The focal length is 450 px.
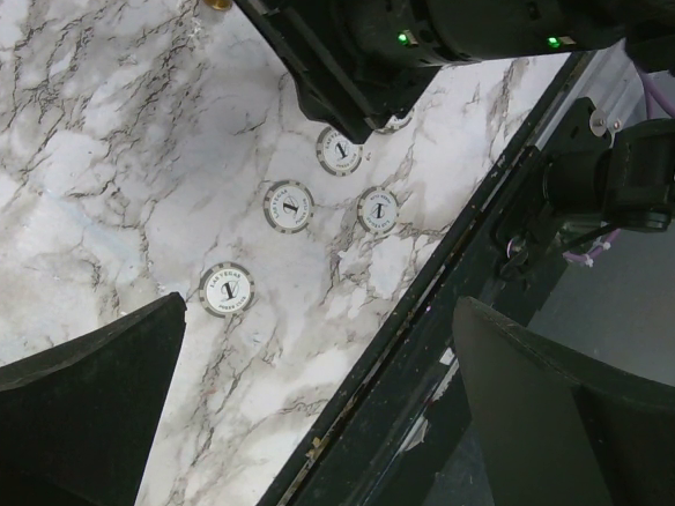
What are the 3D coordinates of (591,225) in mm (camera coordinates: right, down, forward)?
(252, -27, 447)

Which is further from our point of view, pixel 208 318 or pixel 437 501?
pixel 437 501

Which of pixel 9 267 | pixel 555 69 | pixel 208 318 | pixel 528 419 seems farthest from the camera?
pixel 555 69

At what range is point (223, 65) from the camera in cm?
31.2

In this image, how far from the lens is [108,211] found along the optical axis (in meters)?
0.287

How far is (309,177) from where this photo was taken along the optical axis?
0.350 m

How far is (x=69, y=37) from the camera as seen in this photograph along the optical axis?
26.9 cm

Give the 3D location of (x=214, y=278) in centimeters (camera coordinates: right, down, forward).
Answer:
(-8.8, 1.8, 32.2)

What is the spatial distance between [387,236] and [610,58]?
0.358 metres

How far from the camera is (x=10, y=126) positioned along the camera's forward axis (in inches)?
10.21

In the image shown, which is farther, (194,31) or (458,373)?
(458,373)

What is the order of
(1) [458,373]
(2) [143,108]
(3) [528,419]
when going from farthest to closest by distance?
(1) [458,373] → (2) [143,108] → (3) [528,419]

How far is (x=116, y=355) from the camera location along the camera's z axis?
10.5 cm

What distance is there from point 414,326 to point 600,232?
0.196 meters

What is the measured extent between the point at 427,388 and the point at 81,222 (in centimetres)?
31.8

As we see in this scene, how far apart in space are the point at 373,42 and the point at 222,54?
162 mm

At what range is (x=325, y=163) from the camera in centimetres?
35.5

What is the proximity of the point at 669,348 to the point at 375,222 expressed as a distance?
51.4cm

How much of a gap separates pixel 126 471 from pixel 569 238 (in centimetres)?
48.0

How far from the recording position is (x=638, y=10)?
10.6 centimetres

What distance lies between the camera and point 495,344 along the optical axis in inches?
4.46

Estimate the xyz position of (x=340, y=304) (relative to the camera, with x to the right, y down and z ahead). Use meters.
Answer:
(0.002, 0.042, 0.373)

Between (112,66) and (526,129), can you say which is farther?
(526,129)
